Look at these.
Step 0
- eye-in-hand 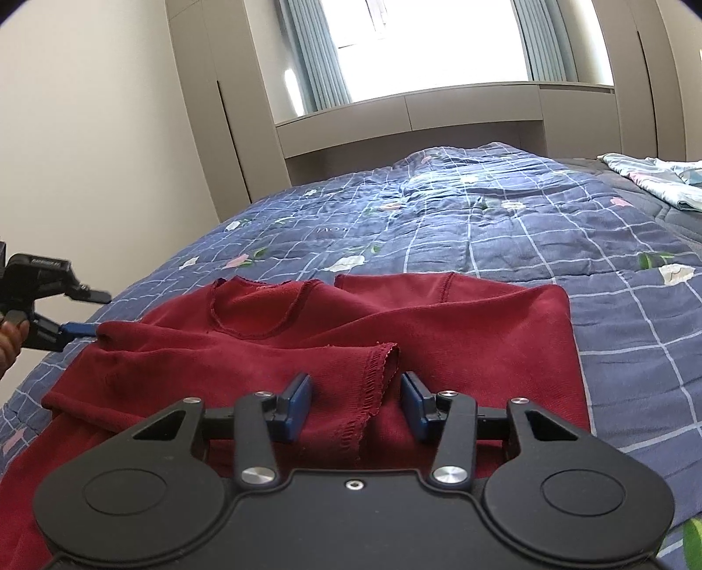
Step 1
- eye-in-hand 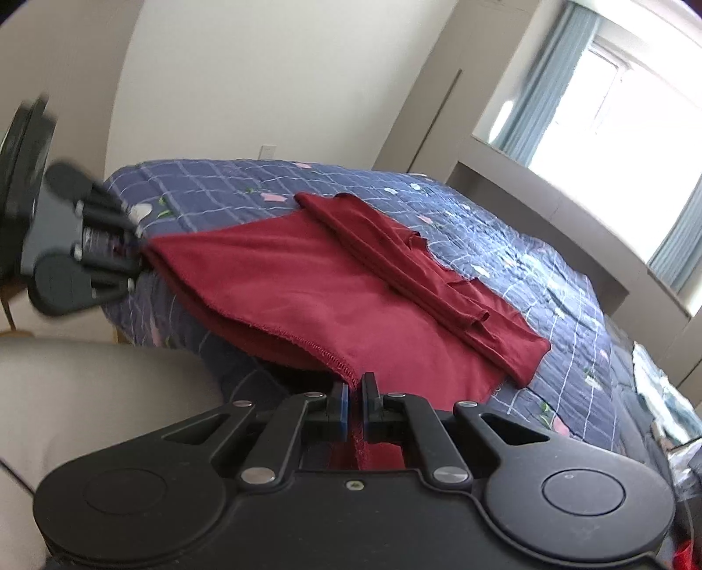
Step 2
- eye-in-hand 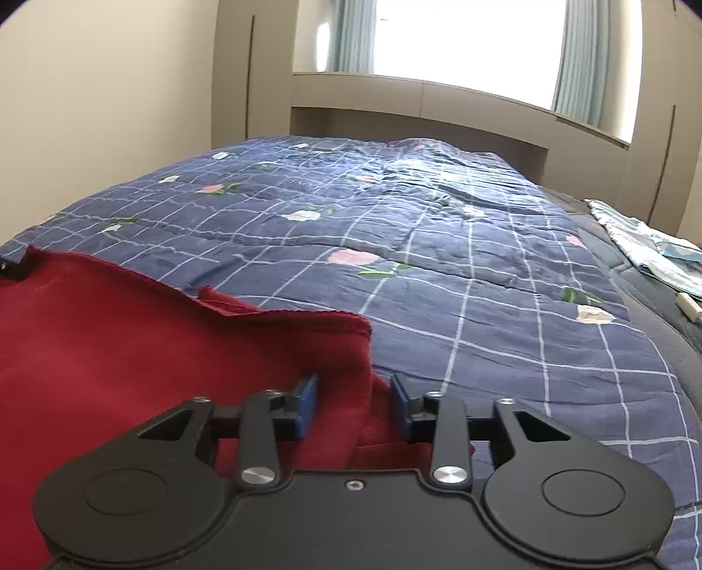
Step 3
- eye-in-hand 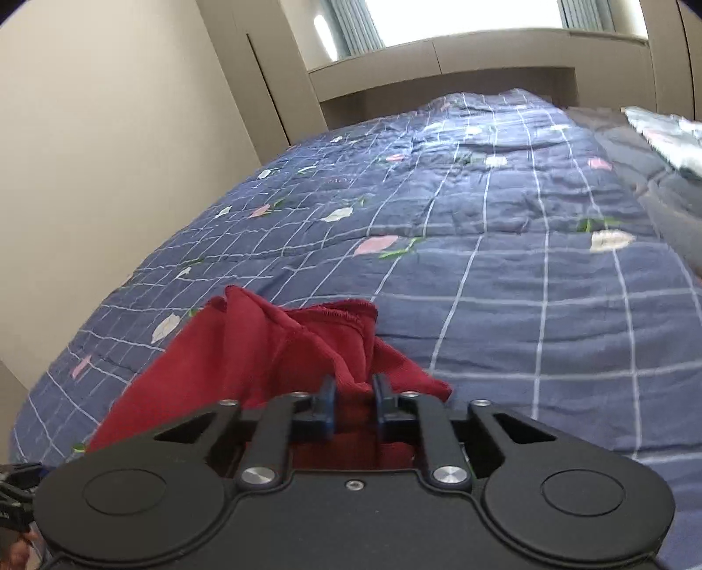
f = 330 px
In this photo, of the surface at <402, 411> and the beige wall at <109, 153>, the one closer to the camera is the surface at <402, 411>.
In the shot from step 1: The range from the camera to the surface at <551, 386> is 43.4 centimetres.
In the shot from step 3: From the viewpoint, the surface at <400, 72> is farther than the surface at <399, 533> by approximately 128.8 centimetres.
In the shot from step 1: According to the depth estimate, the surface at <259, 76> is 115.3 centimetres from the camera.
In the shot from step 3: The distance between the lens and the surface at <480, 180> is 40.5 centimetres.
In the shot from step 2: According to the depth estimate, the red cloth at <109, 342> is 14.6 centimetres from the camera.
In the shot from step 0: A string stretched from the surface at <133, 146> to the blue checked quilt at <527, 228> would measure 171.1 centimetres.
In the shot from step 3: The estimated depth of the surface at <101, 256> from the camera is 107.7 centimetres.
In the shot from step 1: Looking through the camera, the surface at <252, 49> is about 103.0 centimetres away.
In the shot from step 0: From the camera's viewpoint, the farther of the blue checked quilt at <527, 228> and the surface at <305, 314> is the blue checked quilt at <527, 228>.
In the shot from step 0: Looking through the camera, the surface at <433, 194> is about 53.0 centimetres away.
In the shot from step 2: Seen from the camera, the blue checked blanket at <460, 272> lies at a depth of 30.5 centimetres.
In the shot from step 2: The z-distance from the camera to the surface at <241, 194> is 48.3 centimetres.
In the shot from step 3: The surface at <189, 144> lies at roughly 144.3 centimetres from the camera.
